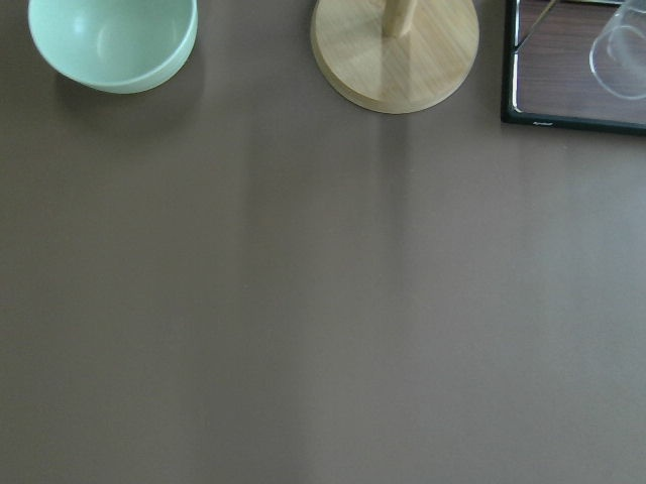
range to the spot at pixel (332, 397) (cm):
38.3
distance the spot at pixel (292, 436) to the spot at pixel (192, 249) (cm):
17.6
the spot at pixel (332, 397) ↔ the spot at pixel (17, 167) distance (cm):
33.8
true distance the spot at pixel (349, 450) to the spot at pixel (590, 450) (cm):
19.5
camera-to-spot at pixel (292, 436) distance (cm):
38.0
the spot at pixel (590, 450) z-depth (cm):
37.6
